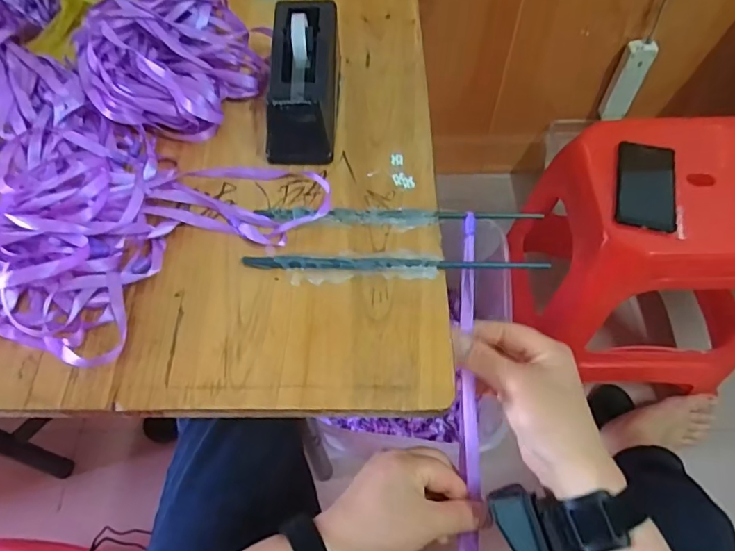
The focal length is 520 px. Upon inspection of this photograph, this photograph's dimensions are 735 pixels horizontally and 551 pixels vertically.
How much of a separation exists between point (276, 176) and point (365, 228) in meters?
0.098

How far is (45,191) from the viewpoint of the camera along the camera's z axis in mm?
433

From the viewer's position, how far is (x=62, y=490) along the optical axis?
40.37 inches

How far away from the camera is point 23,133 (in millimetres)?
451

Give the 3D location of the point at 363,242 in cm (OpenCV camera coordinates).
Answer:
(-0.3, -2.6, 42.4)

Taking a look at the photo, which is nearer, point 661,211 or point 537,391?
point 537,391

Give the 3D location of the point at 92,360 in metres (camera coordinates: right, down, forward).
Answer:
(-0.198, 0.062, 0.370)

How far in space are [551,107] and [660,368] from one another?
63.3cm

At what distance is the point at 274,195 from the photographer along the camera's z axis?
44.9cm

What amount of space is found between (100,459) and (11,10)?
852mm

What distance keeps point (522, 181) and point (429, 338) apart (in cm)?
114.7

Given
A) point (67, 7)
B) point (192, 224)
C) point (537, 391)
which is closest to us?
point (537, 391)

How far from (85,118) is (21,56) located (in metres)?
0.086

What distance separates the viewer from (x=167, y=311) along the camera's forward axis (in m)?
0.391

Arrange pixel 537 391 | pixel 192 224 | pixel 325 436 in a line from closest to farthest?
pixel 537 391 < pixel 192 224 < pixel 325 436

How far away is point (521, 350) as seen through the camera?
1.303 feet

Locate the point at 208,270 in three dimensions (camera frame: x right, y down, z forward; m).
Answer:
(-0.126, -0.004, 0.409)

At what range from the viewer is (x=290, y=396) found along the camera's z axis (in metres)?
0.358

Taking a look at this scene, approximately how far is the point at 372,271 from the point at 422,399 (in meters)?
0.107

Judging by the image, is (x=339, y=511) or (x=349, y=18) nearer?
(x=339, y=511)

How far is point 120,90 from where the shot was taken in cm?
47.2

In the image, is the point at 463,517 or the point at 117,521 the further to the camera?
the point at 117,521

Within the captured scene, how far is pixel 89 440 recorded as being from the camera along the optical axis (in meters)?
1.049
